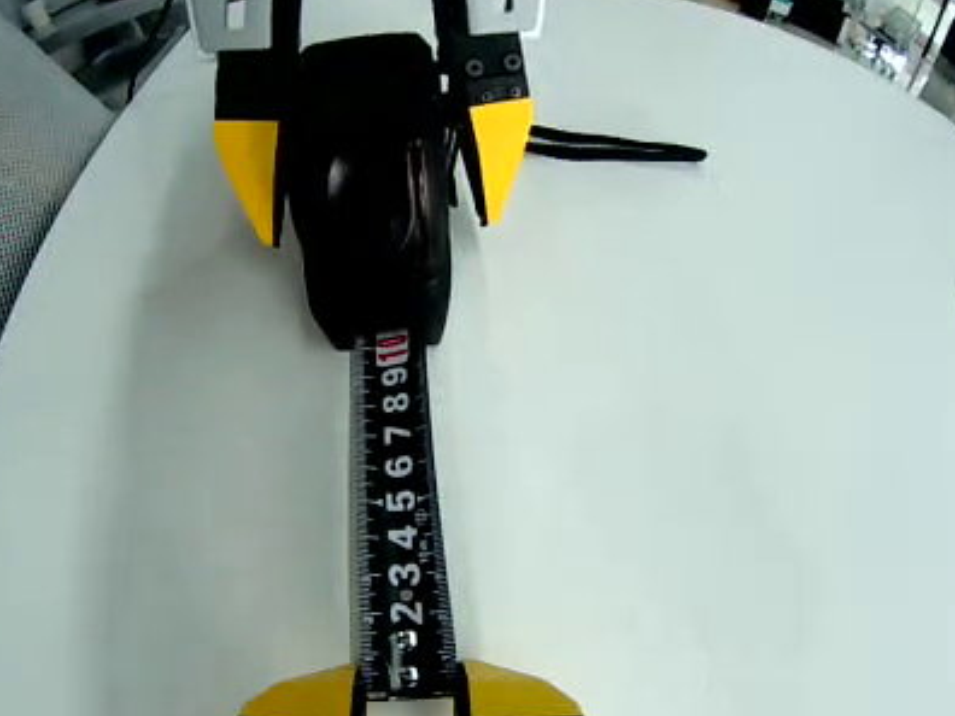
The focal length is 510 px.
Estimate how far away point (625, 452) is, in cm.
14.7
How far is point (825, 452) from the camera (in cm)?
14.3
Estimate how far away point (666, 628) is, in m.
0.124
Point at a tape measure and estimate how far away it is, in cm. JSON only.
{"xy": [403, 628], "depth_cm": 11.9}
